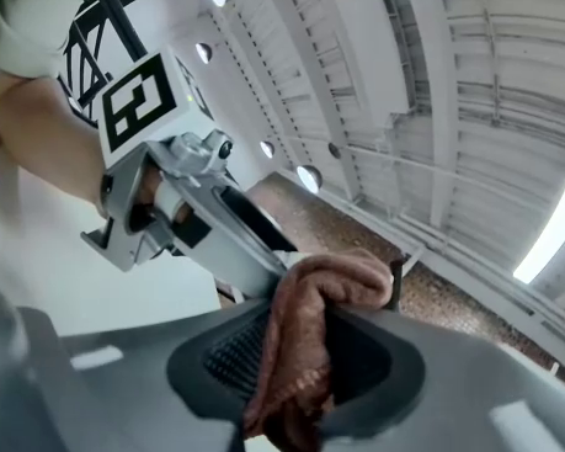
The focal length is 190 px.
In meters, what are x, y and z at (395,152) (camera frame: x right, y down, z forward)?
(1.441, -0.934, 2.014)

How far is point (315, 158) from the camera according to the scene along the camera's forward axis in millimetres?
4616

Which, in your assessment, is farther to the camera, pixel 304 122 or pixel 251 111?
pixel 251 111

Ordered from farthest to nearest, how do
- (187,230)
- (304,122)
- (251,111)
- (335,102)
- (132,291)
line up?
(251,111), (304,122), (335,102), (132,291), (187,230)

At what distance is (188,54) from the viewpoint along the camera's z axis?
3.791 metres

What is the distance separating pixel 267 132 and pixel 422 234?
17.738ft

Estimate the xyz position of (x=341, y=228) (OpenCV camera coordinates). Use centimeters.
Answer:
(116.4, 5.7, 355.8)

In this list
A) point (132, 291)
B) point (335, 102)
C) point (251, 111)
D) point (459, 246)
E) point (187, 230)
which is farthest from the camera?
point (251, 111)

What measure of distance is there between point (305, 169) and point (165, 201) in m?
2.875

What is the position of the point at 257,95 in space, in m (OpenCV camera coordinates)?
(-0.813, -3.951, 4.904)

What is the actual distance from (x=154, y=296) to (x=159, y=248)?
22.2 cm

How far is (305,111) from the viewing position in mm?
3518

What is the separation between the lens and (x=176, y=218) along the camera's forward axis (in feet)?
0.350

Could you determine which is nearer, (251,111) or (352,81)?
(352,81)

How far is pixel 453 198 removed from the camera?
5.991 ft

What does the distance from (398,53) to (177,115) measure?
2.024 meters

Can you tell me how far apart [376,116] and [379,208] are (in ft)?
6.860

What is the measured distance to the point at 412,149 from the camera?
6.336 feet

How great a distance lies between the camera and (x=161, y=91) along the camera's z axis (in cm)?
8.5

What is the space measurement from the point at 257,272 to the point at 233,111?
6.258 meters

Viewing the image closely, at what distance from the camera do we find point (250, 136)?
18.413 feet

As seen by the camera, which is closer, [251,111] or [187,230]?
[187,230]

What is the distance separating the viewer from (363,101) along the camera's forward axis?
1.875 meters
